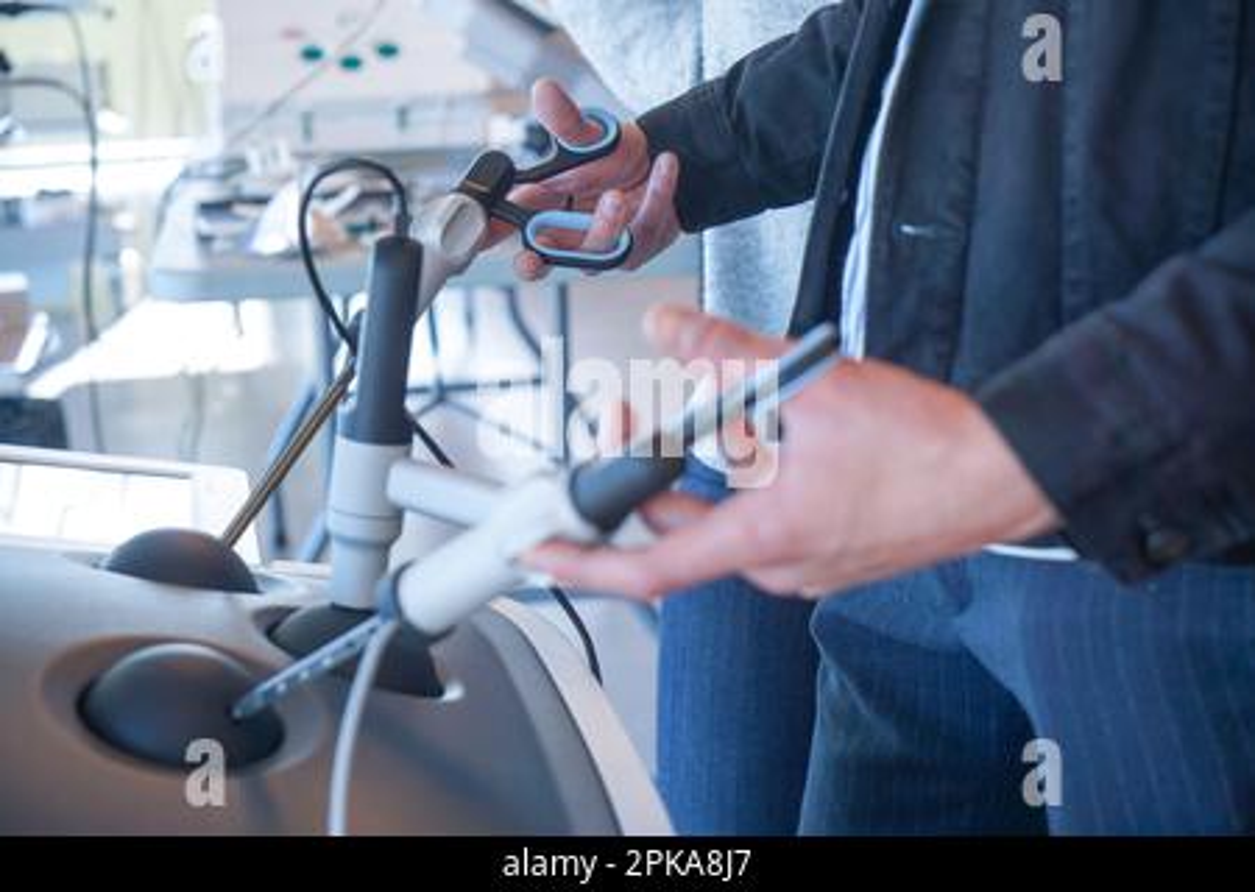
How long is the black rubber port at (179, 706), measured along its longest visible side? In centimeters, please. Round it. close to 7 centimeters
